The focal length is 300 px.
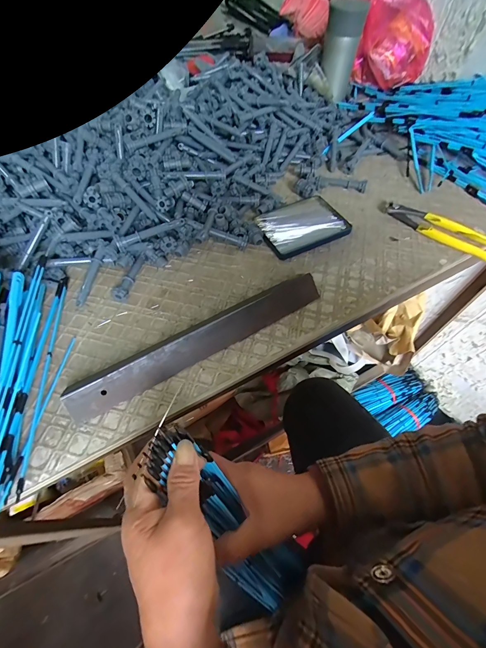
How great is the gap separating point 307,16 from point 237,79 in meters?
0.39

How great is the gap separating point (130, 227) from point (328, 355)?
720 millimetres

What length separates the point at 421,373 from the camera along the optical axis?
109.3cm

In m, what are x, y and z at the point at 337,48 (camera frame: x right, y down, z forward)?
(0.181, -0.526, 0.570)

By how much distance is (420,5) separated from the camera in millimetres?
619

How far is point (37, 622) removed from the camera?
2.637 ft

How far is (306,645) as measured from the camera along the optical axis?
191 millimetres

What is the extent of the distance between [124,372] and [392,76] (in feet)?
2.72

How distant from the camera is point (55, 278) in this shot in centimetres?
40.5

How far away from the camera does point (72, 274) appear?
422mm

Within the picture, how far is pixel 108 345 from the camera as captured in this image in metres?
0.36

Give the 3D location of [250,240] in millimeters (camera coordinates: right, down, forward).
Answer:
(10, -123, 440)

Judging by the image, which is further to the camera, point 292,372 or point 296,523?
point 292,372

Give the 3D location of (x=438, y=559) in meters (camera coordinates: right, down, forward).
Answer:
(0.120, 0.144, 0.180)

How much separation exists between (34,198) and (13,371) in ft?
0.81

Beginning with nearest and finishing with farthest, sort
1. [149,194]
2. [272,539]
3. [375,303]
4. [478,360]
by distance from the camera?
[272,539] < [375,303] < [149,194] < [478,360]

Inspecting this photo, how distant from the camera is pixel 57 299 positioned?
386mm

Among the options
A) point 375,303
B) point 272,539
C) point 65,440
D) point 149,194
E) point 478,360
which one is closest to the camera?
point 272,539

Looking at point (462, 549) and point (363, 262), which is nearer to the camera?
point (462, 549)

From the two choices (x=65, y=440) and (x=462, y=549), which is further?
(x=65, y=440)

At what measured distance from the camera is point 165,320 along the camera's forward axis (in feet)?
1.24

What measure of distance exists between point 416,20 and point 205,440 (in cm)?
121.6

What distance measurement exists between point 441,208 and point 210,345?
44.4 cm
